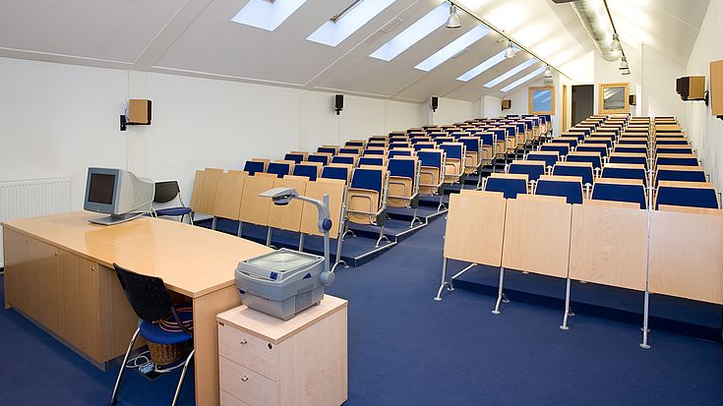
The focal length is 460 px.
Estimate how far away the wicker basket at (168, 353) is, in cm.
287.1
